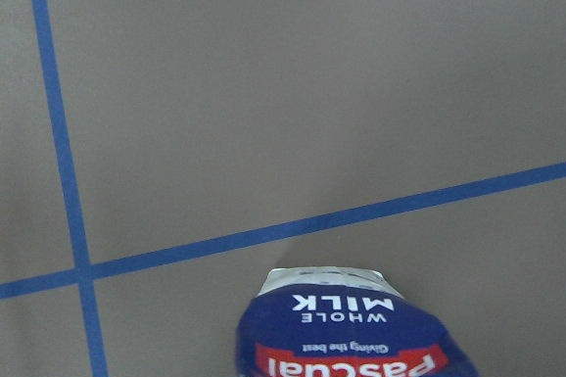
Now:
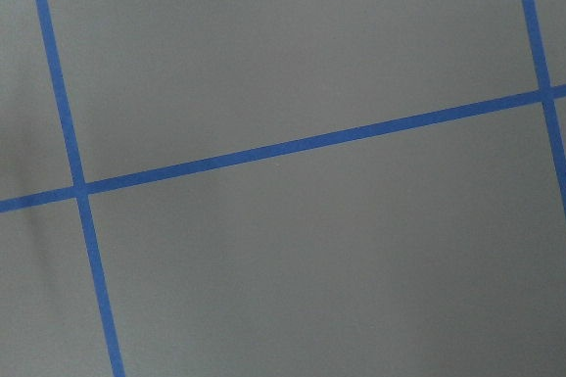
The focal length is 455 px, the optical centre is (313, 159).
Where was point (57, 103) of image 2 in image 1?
[58, 162]
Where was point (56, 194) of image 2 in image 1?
[51, 279]
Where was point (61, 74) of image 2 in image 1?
[65, 127]
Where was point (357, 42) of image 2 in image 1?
[433, 89]
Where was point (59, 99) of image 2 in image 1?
[61, 157]
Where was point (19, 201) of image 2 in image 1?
[3, 288]
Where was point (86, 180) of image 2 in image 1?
[92, 261]
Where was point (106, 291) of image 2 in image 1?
out of view
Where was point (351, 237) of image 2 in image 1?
hidden
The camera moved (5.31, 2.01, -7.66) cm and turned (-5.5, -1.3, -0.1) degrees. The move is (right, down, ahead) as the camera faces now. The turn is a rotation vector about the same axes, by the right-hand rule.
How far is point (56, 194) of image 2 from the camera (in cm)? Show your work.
Match in image 1: (51, 279)
Lens distortion: small
With the camera's turn undone = (51, 279) rotated by (5.5, 1.3, 0.1) degrees = (69, 232)
Parallax in y = 232 − 194 = 38 px
Pixels from centre = 232 − 159 = 73 px
Depth = (focal length × move down − pixels from centre × move ahead) / parallax = (455 × 2.01 − 73 × (-7.66)) / 38 = (914.55 − (-559.18)) / 38 = 1473.73 / 38 = 38.8 cm
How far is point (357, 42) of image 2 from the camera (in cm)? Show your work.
Match in image 1: (433, 89)
Lens distortion: small
With the camera's turn undone = (433, 89) rotated by (5.5, 1.3, 0.1) degrees = (447, 43)
Parallax in x = 447 − 357 = 90 px
Pixels from centre = 447 − 313 = 134 px
Depth = (focal length × move right − pixels from centre × move ahead) / parallax = (455 × 5.31 − 134 × (-7.66)) / 90 = (2416.05 − (-1026.44)) / 90 = 3442.49 / 90 = 38.2 cm
